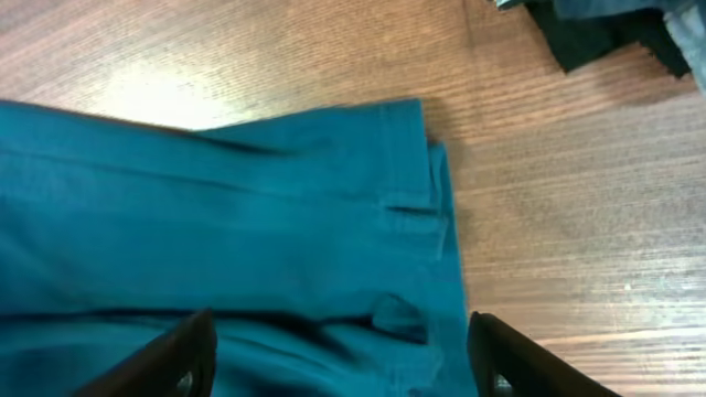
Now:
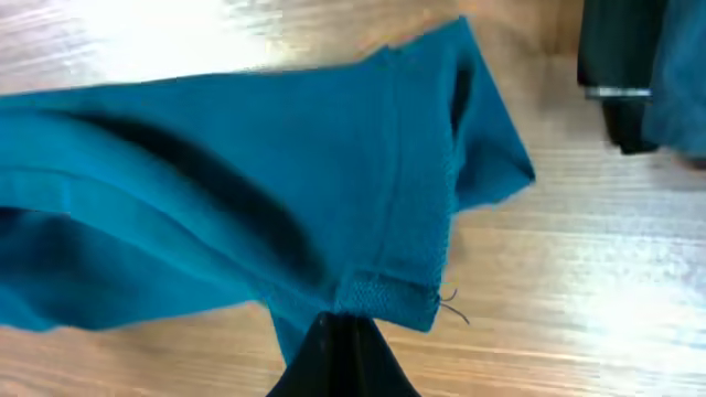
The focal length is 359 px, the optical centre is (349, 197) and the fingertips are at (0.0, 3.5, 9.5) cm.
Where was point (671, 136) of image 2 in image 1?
[583, 4]
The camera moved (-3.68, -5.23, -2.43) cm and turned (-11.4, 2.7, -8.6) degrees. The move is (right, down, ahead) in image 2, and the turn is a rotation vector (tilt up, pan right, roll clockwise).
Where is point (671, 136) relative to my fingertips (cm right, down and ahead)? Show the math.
In image 1: (583, 4)
Lens distortion: small
Without the rotation = (583, 4) rotated by (11.4, -2.7, 8.6) degrees = (621, -49)
Parallax in y = -49 − 136 = -185 px
Pixels from centre = -49 − 197 = -246 px
Depth = (focal length × move down − pixels from centre × move ahead) ÷ parallax = (359 × (-5.23) − (-246) × (-2.43)) ÷ (-185) = (-1877.57 − 597.78) ÷ (-185) = -2475.35 ÷ (-185) = 13.4 cm
Right of the camera ≈ 12.2 cm
Down from the camera ≈ -2.3 cm
Offset = (right, down, depth) − fingertips = (12.2, -2.3, 13.4) − (0.0, 3.5, 9.5) = (12.2, -5.8, 3.9) cm
Would the fingertips close on that exact spot? no
